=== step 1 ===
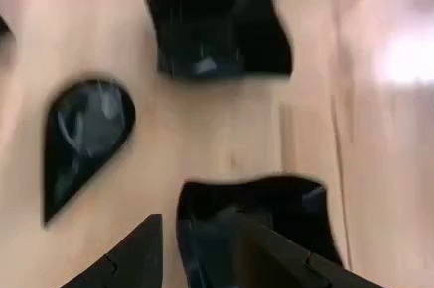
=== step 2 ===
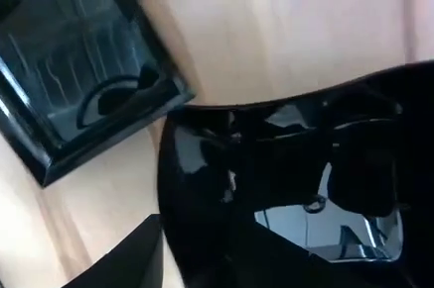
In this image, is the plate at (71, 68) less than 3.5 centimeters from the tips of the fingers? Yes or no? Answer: No.
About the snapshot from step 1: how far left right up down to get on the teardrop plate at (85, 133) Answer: 6.1 centimeters to the left; 1.4 centimeters up.
